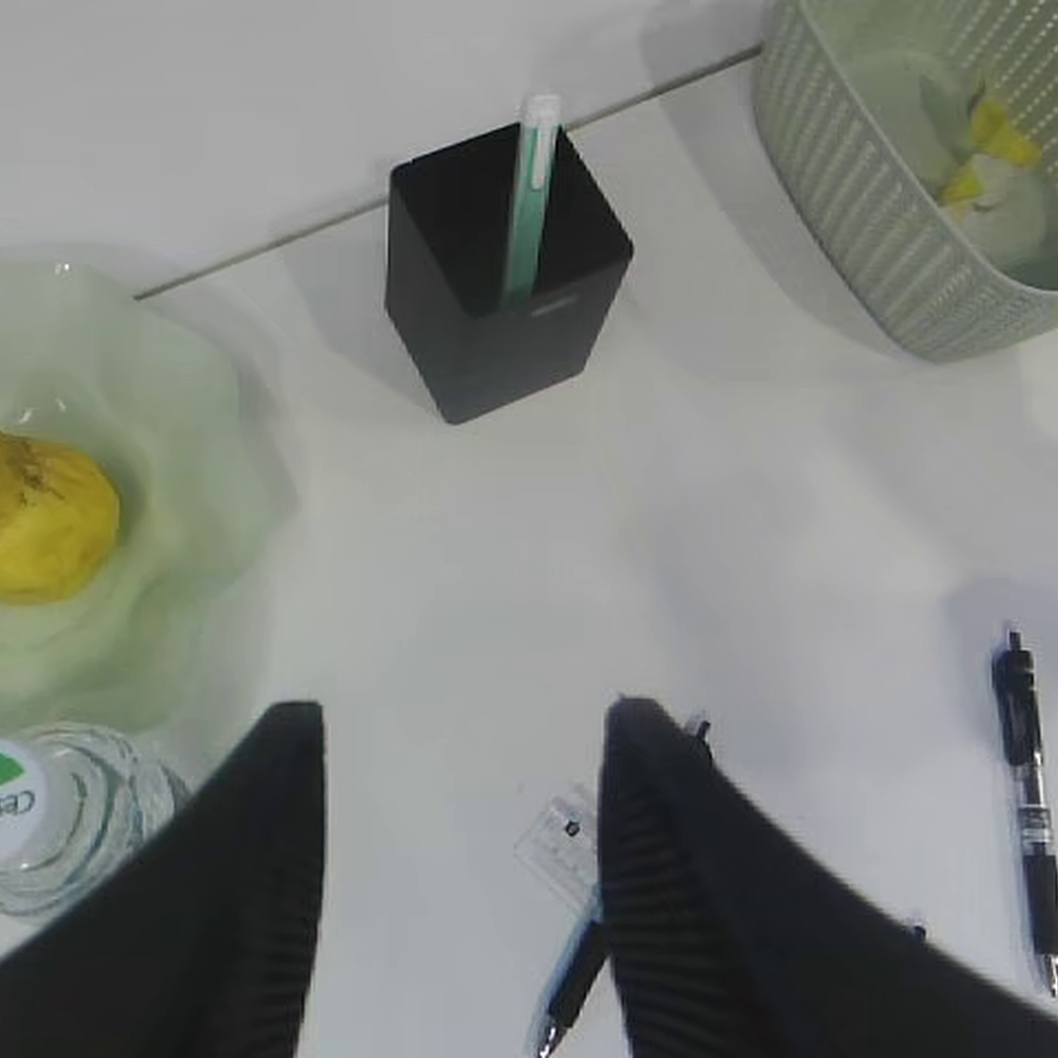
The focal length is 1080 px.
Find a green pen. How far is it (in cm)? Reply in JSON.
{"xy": [543, 109], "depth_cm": 42.6}
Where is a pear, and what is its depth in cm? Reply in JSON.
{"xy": [18, 508], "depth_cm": 40.3}
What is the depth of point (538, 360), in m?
0.472
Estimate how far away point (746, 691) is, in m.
0.469
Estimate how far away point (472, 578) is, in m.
0.477
